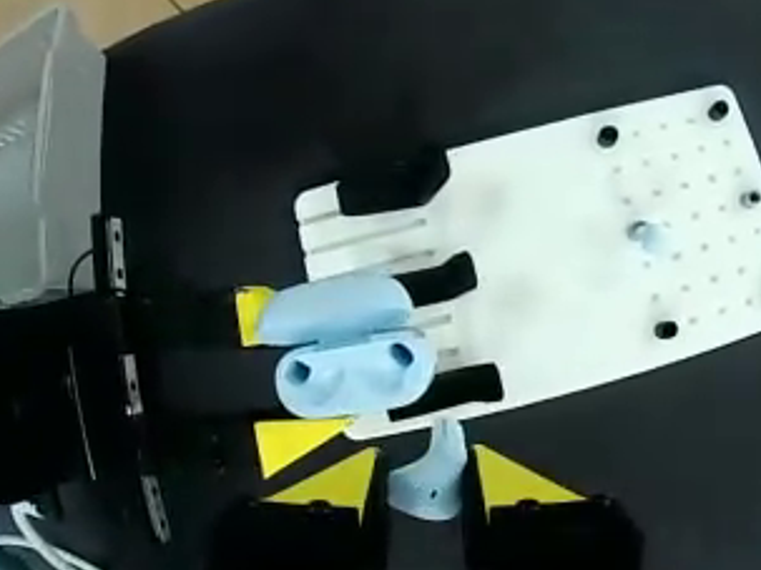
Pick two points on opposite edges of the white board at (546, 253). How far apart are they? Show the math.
True span ≈ 15.7 cm
Opposite edges: (512, 134), (585, 388)
Span in pixels = √((585 - 512)² + (388 - 134)²) = 264 px
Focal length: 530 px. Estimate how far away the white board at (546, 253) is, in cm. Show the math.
Distance from the camera = focal length × true span / span in pixels = 530 × 15.7 / 264 = 31.5 cm
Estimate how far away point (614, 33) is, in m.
0.32
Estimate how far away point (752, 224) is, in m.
0.29
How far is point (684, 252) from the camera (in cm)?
29.4
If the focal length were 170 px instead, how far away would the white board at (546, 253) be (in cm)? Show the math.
Distance from the camera = focal length × true span / span in pixels = 170 × 15.7 / 264 = 10.1 cm
